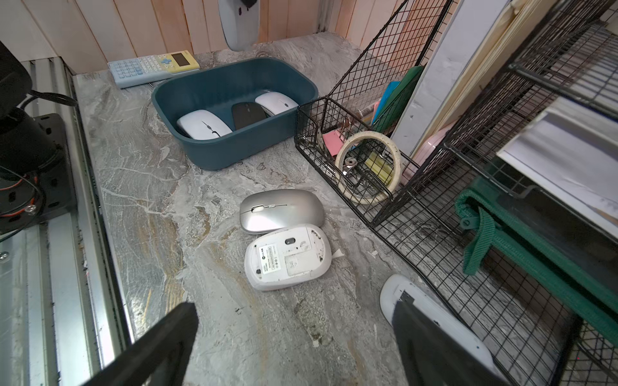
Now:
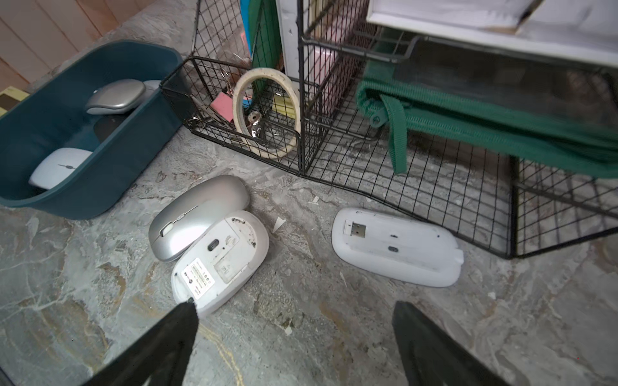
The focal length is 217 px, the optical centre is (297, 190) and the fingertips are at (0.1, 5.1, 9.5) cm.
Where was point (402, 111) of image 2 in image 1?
[493, 228]
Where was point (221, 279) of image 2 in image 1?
[286, 270]
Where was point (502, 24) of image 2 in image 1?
[610, 213]
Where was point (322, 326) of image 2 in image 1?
[344, 358]
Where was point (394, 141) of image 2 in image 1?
[475, 247]
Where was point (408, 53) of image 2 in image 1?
[524, 195]
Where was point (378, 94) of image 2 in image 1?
[477, 205]
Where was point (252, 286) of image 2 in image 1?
[300, 290]
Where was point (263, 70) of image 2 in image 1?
[382, 136]
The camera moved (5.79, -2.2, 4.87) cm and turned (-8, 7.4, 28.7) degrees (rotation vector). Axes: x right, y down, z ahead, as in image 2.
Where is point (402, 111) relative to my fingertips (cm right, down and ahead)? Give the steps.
In image 1: (493, 228)
Lens distortion: small
Without the rotation = (493, 228) rotated by (8, -7.4, -28.7) degrees = (438, 113)
Shift in x = 438 − 402 = 36 px
Pixels from centre = 438 − 297 = 141 px
Depth = (focal length × move right − pixels from centre × move ahead) ÷ shift = (217 × 5.79 − 141 × 4.87) ÷ 36 = (1256.43 − 686.67) ÷ 36 = 569.76 ÷ 36 = 15.8 cm
Right of the camera ≈ 7.7 cm
Down from the camera ≈ -5.4 cm
From the fingertips = (right, down, depth) − fingertips = (7.7, -5.4, 15.8) − (0.1, 5.1, 9.5) = (7.6, -10.5, 6.3) cm
Would closing now pinch that exact spot? no
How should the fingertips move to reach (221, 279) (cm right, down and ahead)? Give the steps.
In image 1: (286, 270)
Lens distortion: small
Without the rotation = (286, 270) rotated by (8, -7.4, -28.7) degrees = (291, 241)
Shift in x = 291 − 221 = 70 px
Pixels from centre = 291 − 297 = -6 px
Depth = (focal length × move right − pixels from centre × move ahead) ÷ shift = (217 × 5.79 − (-6) × 4.87) ÷ 70 = (1256.43 − (-29.22)) ÷ 70 = 1285.65 ÷ 70 = 18.4 cm
Right of the camera ≈ -6.5 cm
Down from the camera ≈ 7.1 cm
From the fingertips = (right, down, depth) − fingertips = (-6.5, 7.1, 18.4) − (0.1, 5.1, 9.5) = (-6.6, 2.0, 8.9) cm
Would closing now pinch that exact spot? no
